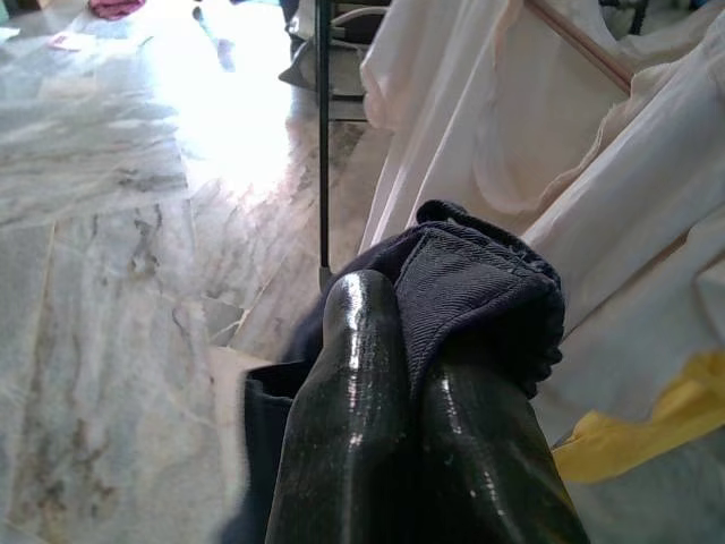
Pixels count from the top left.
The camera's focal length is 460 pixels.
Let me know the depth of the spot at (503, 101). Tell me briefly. About 357 mm from the camera.
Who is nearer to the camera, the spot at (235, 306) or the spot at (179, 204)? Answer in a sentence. The spot at (235, 306) is nearer.
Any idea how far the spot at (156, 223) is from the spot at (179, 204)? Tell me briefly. Roughly 81 mm in a straight line.
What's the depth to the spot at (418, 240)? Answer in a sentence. Its depth is about 95 mm.
